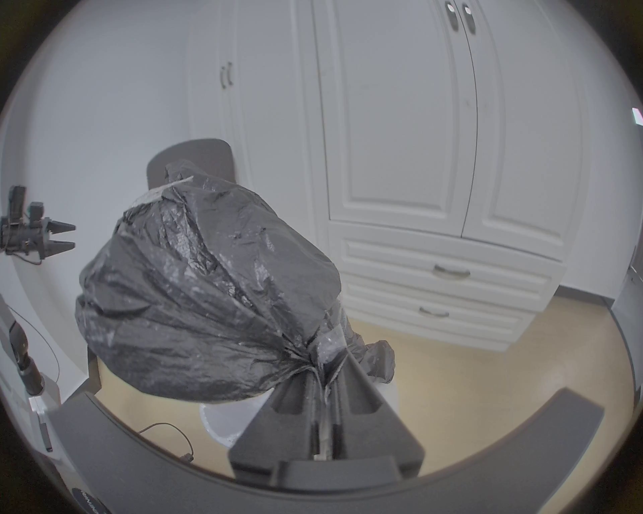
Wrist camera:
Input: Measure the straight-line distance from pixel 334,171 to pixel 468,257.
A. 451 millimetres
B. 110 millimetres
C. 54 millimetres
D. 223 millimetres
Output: A
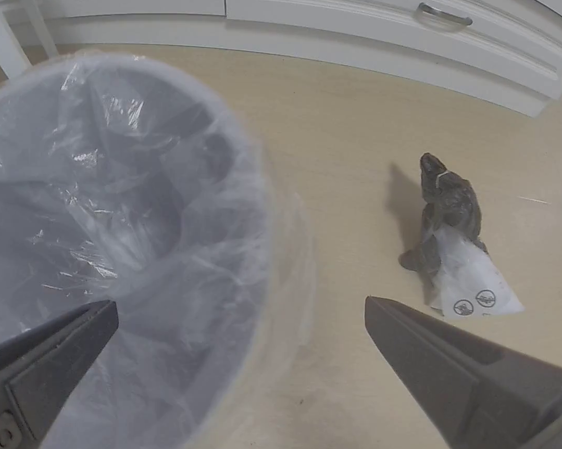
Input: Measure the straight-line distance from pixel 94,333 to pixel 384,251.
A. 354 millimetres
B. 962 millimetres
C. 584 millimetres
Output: A
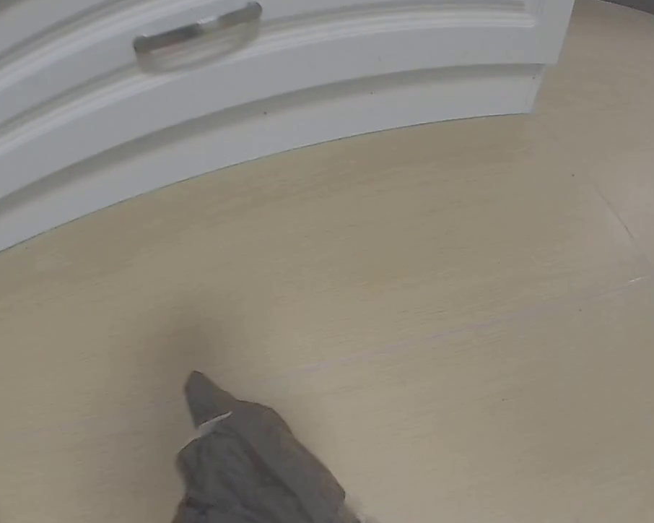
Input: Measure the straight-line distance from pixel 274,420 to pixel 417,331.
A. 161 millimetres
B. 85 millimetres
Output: A
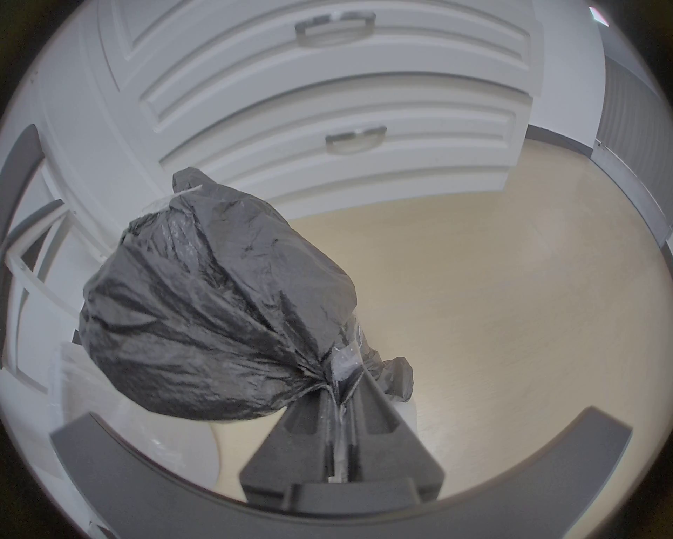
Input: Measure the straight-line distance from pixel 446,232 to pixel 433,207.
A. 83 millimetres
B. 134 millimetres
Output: A
